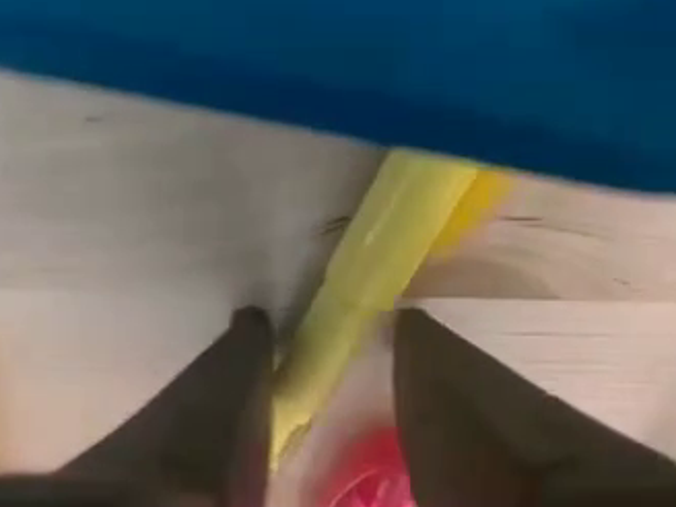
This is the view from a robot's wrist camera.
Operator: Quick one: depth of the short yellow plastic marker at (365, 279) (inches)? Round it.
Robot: 4 inches
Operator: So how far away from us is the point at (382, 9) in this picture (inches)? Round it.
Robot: 3 inches
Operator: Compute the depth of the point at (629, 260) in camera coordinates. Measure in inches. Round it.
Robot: 4 inches
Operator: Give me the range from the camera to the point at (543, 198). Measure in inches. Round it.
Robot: 4 inches
